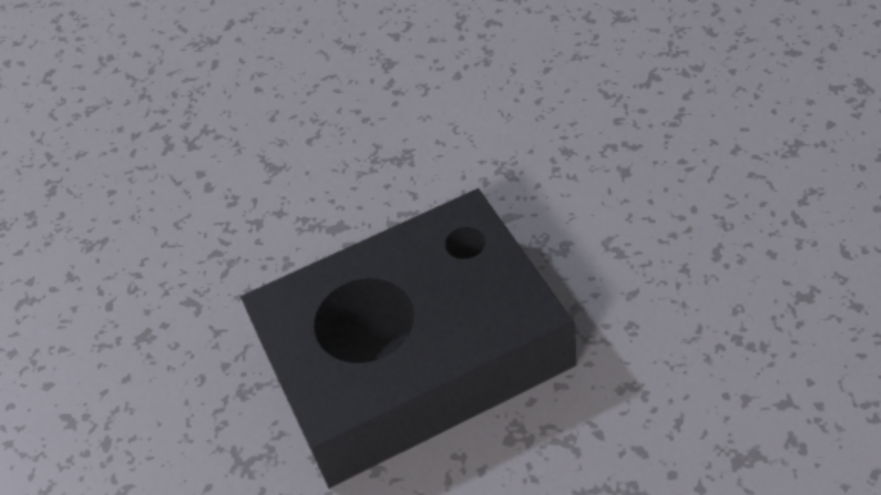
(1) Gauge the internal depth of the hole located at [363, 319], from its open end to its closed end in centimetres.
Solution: 1.4
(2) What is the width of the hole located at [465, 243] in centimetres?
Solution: 0.9
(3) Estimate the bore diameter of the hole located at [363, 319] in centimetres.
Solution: 2.3
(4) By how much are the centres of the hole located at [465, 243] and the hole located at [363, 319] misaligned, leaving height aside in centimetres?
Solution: 3.0
